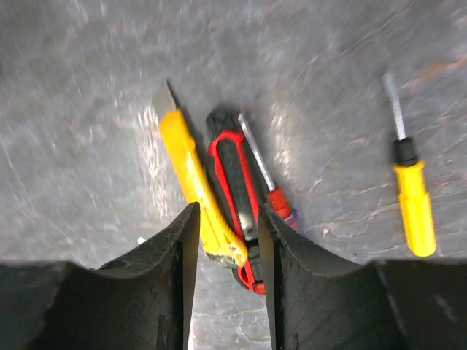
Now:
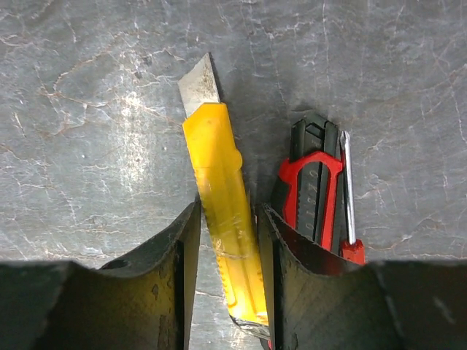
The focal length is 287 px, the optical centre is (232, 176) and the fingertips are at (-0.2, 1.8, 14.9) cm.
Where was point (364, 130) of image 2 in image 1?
[261, 112]
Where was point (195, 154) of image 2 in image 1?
[167, 146]
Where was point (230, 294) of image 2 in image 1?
[203, 235]
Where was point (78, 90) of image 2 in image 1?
[86, 121]
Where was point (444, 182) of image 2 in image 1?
[328, 137]
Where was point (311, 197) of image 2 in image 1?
[230, 162]
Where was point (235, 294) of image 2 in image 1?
[205, 235]
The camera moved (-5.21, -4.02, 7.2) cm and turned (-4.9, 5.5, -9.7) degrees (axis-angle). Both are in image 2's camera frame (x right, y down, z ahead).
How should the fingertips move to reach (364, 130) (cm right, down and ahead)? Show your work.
Same point in image 1: (261, 112)
Lens distortion: small
Corrected for the turn = (261, 112) rotated by (4.9, -5.5, 9.7) degrees = (246, 90)
Disparity in x = 246 - 364 = -118 px
Pixels from centre = 246 - 232 = 14 px
Depth = (focal length * move right - pixels from centre * move ahead) / disparity = (287 * (-5.21) - 14 * 7.2) / (-118) = (-1495.27 - 100.8) / (-118) = -1596.07 / (-118) = 13.5 cm
Right of the camera = (x - centre x) * depth / focal length = (364 - 232) * 13.5 / 287 = 6.2 cm
Down from the camera = (y - centre y) * depth / focal length = (130 - 176) * 13.5 / 287 = -2.2 cm
From the fingertips = (right, down, depth) - fingertips = (6.2, -2.2, 13.5) - (-0.2, 1.8, 14.9) = (6.4, -4.0, -1.4) cm
Is that point where the fingertips would close? no
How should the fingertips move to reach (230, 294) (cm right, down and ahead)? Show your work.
Same point in image 1: (203, 235)
Lens distortion: small
Corrected for the turn = (203, 235) rotated by (4.9, -5.5, 9.7) degrees = (168, 203)
Disparity in y = 203 - 294 = -91 px
Pixels from centre = 203 - 176 = 27 px
Depth = (focal length * move down - pixels from centre * move ahead) / disparity = (287 * (-4.02) - 27 * 7.2) / (-91) = (-1153.74 - 194.4) / (-91) = -1348.14 / (-91) = 14.8 cm
Right of the camera = (x - centre x) * depth / focal length = (230 - 232) * 14.8 / 287 = -0.1 cm
Down from the camera = (y - centre y) * depth / focal length = (294 - 176) * 14.8 / 287 = 6.1 cm
From the fingertips = (right, down, depth) - fingertips = (-0.1, 6.1, 14.8) - (-0.2, 1.8, 14.9) = (0.1, 4.3, -0.1) cm
Is that point where the fingertips would close? no
